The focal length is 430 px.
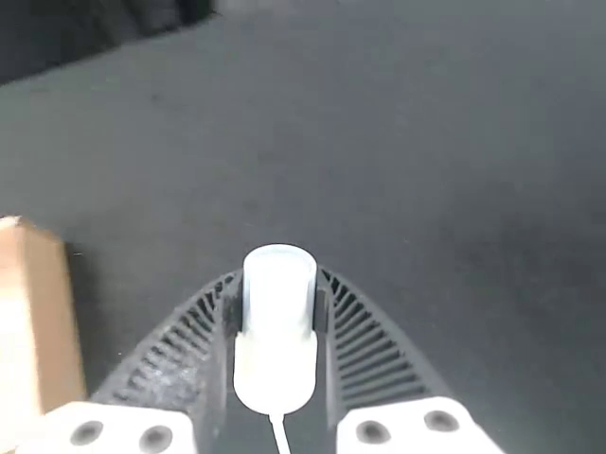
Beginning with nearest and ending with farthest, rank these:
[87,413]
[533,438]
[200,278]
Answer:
[87,413] < [533,438] < [200,278]

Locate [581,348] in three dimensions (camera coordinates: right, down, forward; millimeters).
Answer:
(168, 75, 254)

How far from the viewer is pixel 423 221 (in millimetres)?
299

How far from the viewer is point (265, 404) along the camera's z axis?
0.424 ft

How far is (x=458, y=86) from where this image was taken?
0.33 metres

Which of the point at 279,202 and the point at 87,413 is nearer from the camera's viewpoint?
the point at 87,413

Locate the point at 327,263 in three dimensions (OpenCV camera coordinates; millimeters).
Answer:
(21, 29, 301)

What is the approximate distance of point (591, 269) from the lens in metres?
0.27

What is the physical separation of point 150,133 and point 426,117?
230mm

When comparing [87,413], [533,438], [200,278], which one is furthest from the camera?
[200,278]

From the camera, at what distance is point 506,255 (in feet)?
0.92

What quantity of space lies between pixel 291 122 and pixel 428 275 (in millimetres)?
162

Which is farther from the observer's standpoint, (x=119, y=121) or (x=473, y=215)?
(x=119, y=121)

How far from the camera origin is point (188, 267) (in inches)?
12.57

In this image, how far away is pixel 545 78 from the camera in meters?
0.32

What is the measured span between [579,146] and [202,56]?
312 millimetres

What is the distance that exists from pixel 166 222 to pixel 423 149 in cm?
20.5

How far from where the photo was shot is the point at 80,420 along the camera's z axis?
0.07 meters

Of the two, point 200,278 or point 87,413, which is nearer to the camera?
point 87,413

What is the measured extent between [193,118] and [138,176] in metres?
0.07

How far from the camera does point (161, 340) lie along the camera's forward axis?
98 millimetres

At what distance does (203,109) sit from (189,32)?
8.9cm

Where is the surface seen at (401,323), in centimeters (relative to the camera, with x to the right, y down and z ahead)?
(6.7, 6.5, 27.8)
